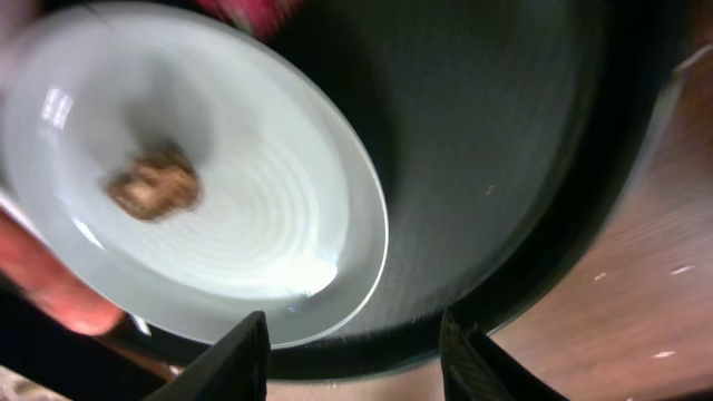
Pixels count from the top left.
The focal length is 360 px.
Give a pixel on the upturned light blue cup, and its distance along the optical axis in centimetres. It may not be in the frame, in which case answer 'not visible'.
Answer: not visible
Give the pixel coordinates of a plate. It may not be in the frame, in which case answer 'not visible'.
Answer: x=257, y=235
